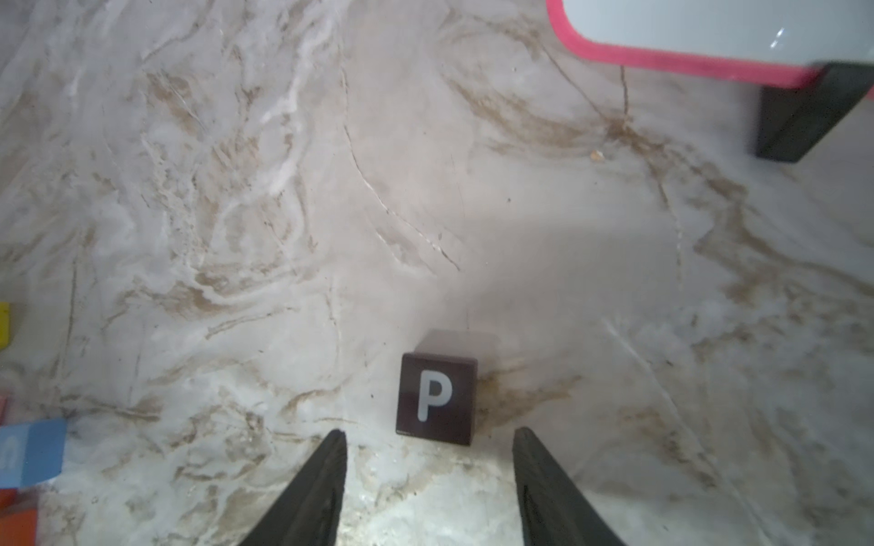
<question>Ignoring left-right and up-down, how far ahead of the fingers along the gripper's axis is the block at (438, 380) (inches)? Format: JSON</question>
<answer>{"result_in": 1.1}</answer>
<question>The gripper needs to line up with the block at (438, 380); what side-to-side move does that take (inches)? Format: JSON Positive means right.</question>
<answer>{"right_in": 0.1}</answer>
